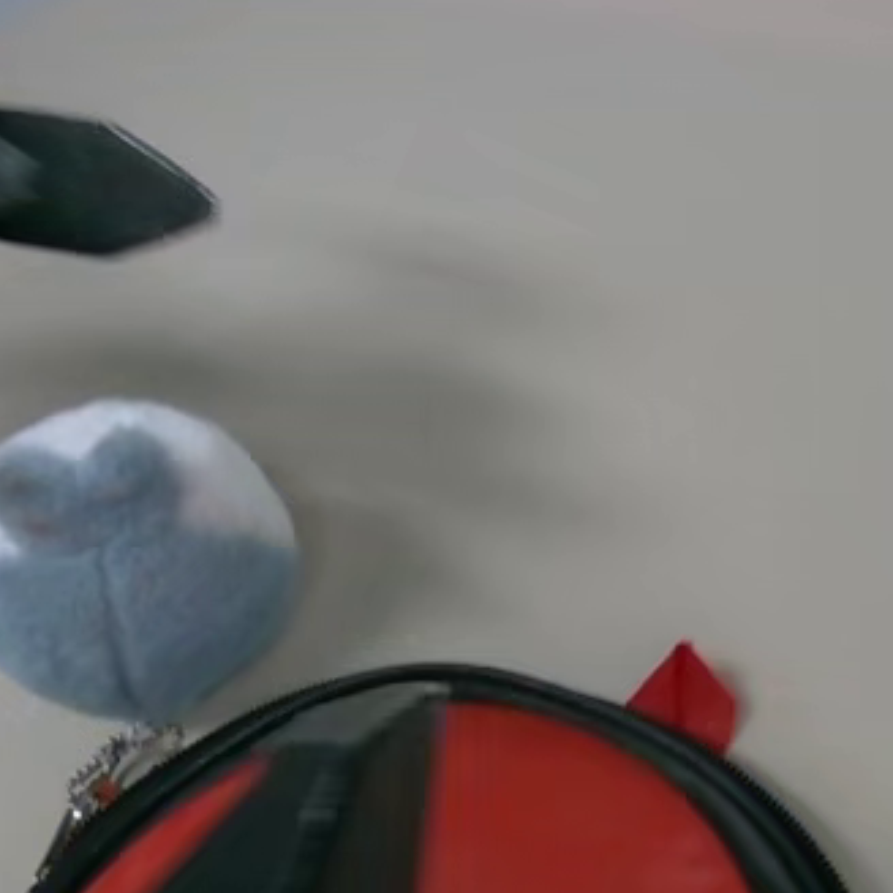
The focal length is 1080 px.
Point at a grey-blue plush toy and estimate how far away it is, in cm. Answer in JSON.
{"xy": [118, 537], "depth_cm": 22.7}
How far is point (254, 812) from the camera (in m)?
0.07
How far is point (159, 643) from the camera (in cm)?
23.7
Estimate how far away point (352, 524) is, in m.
0.30
